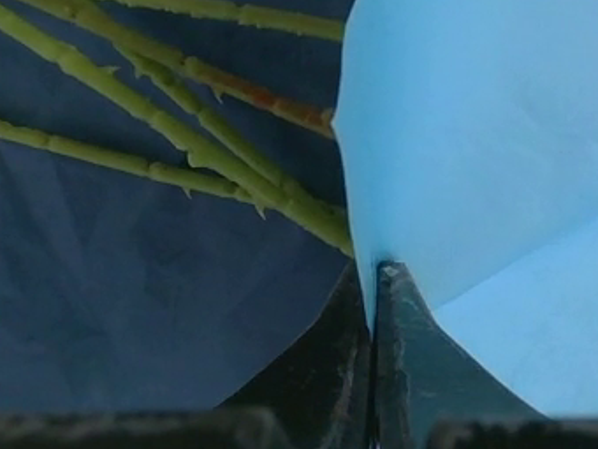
### What's the z-distance of pixel (4, 55) from the camera (meters)? Just the number.
0.202

### What's the z-distance of pixel (456, 20) from the camera (meters)? Just the number.
0.175

### What's the z-distance of pixel (46, 381) from the camera (meters)? Just the number.
0.224

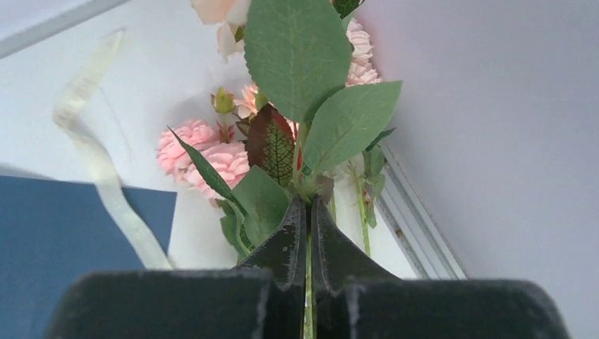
### What's the z-distance of pixel (96, 203) from the camera (meters)? Just the number.
0.394

### What's the z-distance of pixel (192, 208) from the camera (meters)? Just the number.
0.395

### What's the z-distance of pixel (541, 197) from the camera (meters)? Just the number.
0.227

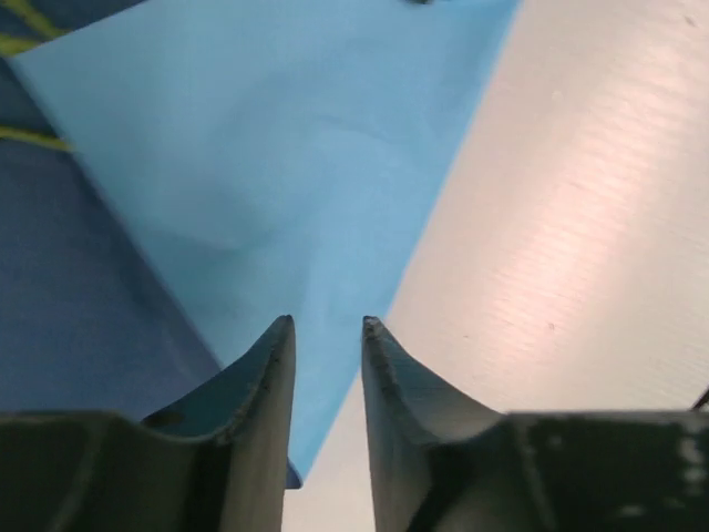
### What's the z-distance of pixel (550, 239) from the camera (meters)? Just the number.
0.223

### What's the z-distance of pixel (271, 491) from the camera (meters)? Just the number.
0.093

### What's the z-distance of pixel (248, 406) from the camera (meters)? Just the number.
0.078

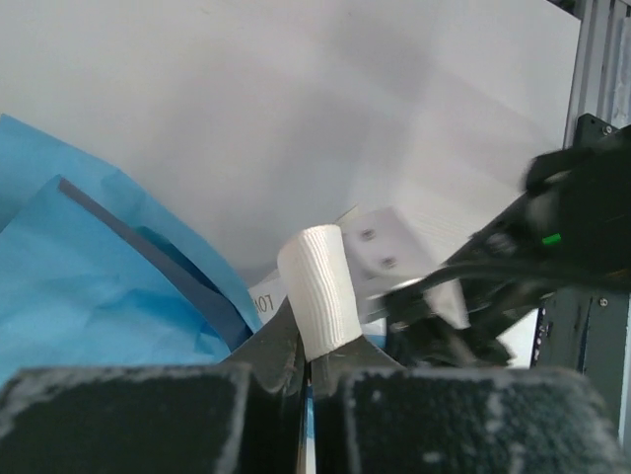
### What's the z-distance of pixel (609, 125) from the camera (meters)? Just the number.
0.540

### What's the z-distance of pixel (106, 77) from the camera (meters)? Just the number.
0.372

### What's the z-distance of pixel (572, 259) from the camera (meters)? Just the number.
0.180

